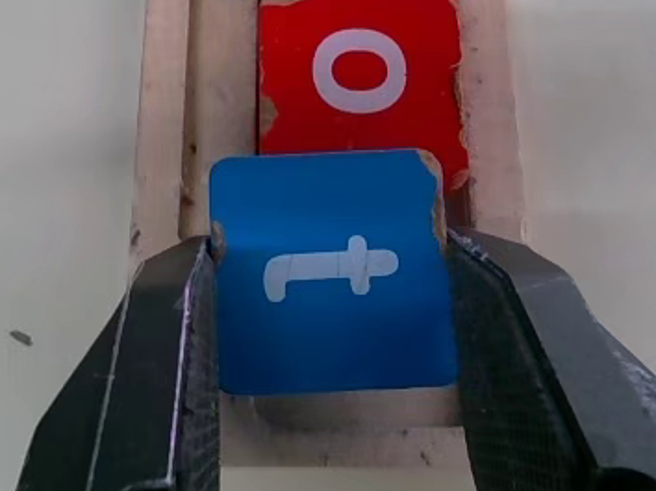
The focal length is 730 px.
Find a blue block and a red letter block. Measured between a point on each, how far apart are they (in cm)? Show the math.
Blue block: at (334, 299), depth ≈ 9.6 cm
Red letter block: at (358, 65), depth ≈ 11.5 cm
Gap in the image plane ≈ 3.5 cm
Depth gap = 11.5 - 9.6 = 1.9 cm
Distance = √(gap in the image plane² + depth gap²) = √(3.5² + 1.9²) = 4.0 cm
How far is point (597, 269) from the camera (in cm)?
11.1
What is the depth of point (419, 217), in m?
0.097
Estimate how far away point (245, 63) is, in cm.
11.9
